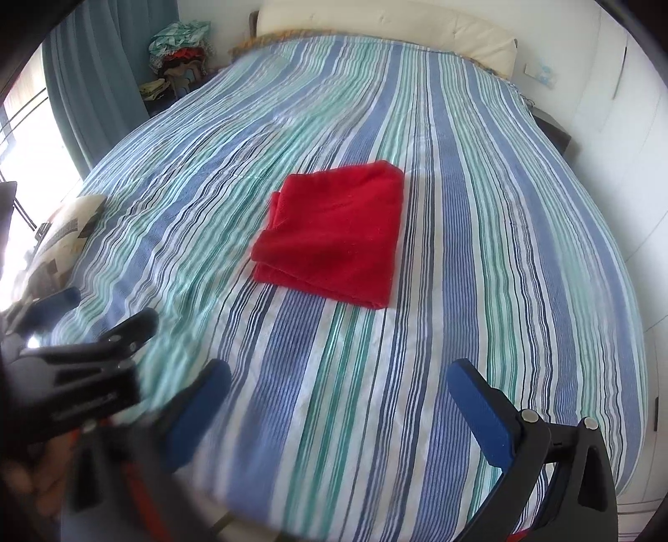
Prompt: Tell me the distance from the viewpoint to the spot at pixel (x=363, y=443). [inches] Format: JSON
Response: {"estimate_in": 8.7}

Prompt: From where this photo was taken, how far away is the spot at pixel (x=132, y=274) in inches? Format: JSON
Response: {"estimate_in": 13.1}

Prompt: Find the depth of the spot at pixel (x=432, y=495). [inches] Format: JSON
Response: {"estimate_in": 7.4}

Prompt: Please report the distance between the lens and the spot at pixel (x=220, y=494). [inches] Format: JSON
Response: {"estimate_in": 7.3}

Prompt: Looking at this photo, what's the depth of the spot at pixel (x=354, y=345) in inches? Format: JSON
Response: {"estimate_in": 10.9}

